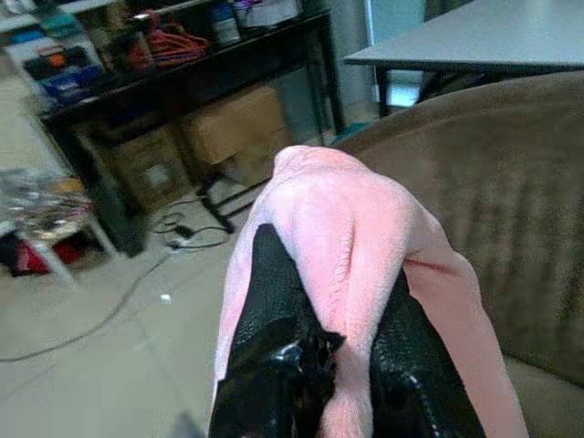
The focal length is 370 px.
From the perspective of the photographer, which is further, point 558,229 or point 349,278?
point 558,229

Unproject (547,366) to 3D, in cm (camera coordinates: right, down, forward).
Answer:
(36.6, 21.7, 53.2)

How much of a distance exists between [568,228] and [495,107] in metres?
0.18

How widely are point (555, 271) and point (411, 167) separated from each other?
227 millimetres

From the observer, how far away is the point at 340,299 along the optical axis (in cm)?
6.0

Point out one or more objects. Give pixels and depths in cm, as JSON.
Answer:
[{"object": "pink pillow", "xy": [365, 247], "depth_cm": 6.4}]

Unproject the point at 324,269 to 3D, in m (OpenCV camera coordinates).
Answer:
(0.005, 0.009, 0.063)

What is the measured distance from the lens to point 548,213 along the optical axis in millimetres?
467

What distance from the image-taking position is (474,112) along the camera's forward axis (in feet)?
1.70

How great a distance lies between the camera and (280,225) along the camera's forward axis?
7.7cm

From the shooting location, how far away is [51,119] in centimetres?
133.6

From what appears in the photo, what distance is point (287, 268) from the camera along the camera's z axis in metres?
0.07

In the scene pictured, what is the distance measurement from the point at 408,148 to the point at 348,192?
19.87 inches

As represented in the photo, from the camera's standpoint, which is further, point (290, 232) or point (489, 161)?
point (489, 161)

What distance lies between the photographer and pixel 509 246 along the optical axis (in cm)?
49.8

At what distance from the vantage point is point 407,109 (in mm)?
588

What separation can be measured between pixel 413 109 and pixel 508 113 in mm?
133

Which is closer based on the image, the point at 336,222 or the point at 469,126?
the point at 336,222
